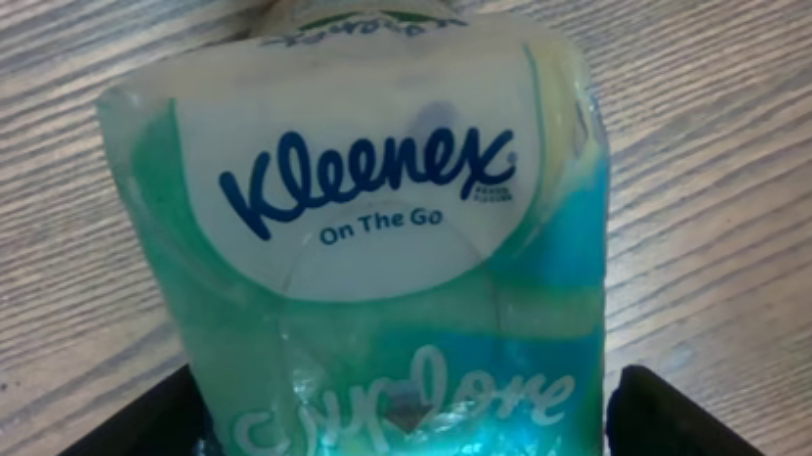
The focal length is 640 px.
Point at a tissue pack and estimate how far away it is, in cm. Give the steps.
Pixel: (388, 267)
Endpoints: (143, 247), (603, 247)
Apparent span = 603 − 143 = 460 px
Actual span ≈ 5.1 cm
Depth = focal length × actual span ÷ apparent span = 640 × 5.1 ÷ 460 = 7.1 cm
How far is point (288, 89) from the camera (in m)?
0.063
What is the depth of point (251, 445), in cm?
7.5
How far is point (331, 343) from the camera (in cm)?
7.0
